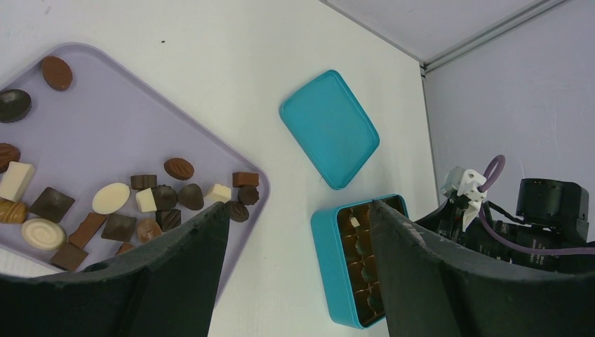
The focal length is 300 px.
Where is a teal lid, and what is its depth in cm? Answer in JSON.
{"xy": [323, 115], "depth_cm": 56.4}
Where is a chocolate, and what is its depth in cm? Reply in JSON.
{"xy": [52, 203], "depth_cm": 28.8}
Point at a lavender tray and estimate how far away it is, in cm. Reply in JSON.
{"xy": [99, 133], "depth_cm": 34.1}
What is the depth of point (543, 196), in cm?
38.2
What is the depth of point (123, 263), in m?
0.075
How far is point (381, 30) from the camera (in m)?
0.761
